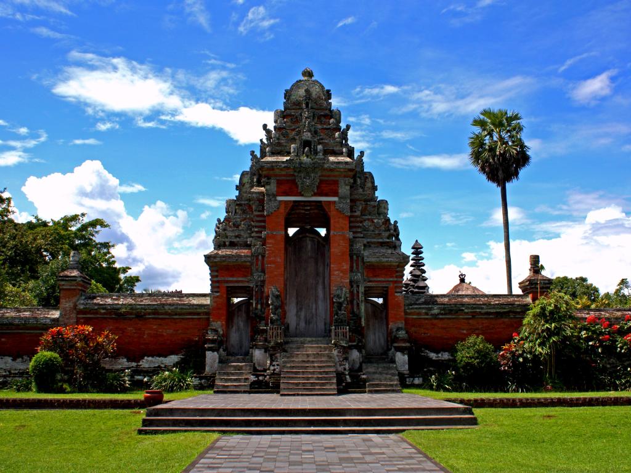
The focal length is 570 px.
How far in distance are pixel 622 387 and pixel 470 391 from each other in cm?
470

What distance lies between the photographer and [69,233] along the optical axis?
125 feet

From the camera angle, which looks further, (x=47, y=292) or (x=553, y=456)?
(x=47, y=292)

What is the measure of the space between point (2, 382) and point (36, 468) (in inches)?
460

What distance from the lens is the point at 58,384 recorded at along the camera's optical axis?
16578 mm

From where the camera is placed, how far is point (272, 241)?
17344 mm

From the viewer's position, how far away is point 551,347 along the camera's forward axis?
17375mm

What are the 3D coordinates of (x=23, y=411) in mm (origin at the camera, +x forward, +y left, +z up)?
(12414, 6370, -3806)

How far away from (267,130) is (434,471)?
13.9 metres

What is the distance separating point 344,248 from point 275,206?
2479mm

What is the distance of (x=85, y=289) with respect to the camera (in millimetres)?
19391

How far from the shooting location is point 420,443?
9422 mm

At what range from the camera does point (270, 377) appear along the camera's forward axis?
615 inches

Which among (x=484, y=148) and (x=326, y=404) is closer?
(x=326, y=404)

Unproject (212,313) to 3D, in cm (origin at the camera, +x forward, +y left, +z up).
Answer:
(1795, 323, -242)

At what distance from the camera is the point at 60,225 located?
128 feet

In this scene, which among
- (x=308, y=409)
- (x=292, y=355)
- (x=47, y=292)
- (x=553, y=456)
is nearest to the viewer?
(x=553, y=456)

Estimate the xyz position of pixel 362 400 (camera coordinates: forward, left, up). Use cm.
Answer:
(1311, -108, -378)

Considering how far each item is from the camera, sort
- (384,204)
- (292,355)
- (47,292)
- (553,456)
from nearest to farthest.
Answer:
(553,456) < (292,355) < (384,204) < (47,292)

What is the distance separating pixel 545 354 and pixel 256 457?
1176cm

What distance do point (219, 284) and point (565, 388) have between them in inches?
441

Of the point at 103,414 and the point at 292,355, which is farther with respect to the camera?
the point at 292,355

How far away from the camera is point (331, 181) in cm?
1783
